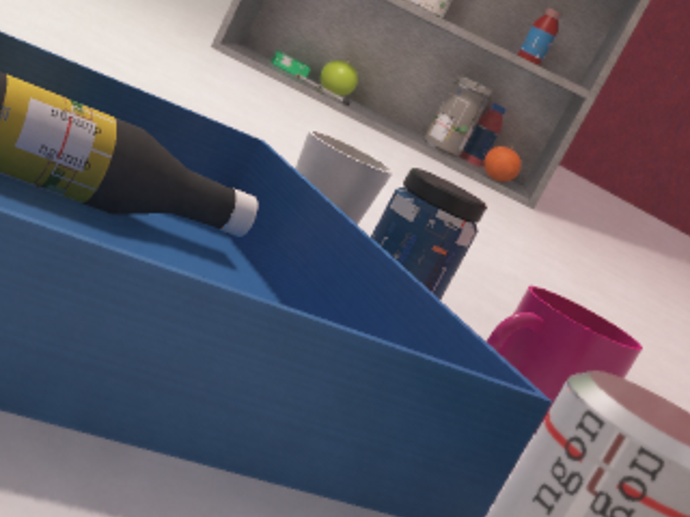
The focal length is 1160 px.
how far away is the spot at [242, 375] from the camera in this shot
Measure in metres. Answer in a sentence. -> The distance from the camera to the spot at [242, 375] comes out to 0.468 m.
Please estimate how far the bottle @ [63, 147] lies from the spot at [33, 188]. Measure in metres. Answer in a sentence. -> The estimated distance from the spot at [33, 188] to the bottle @ [63, 147] is 0.042 m.
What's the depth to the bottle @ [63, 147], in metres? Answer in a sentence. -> The photo places the bottle @ [63, 147] at a depth of 0.699 m.
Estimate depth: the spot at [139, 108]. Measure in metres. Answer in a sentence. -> The estimated depth of the spot at [139, 108] from the camera is 0.819 m.
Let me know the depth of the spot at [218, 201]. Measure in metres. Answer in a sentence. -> The z-distance from the camera to the spot at [218, 201] is 0.772 m.
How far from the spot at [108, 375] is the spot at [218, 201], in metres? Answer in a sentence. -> The spot at [218, 201] and the spot at [108, 375] are 0.339 m apart.
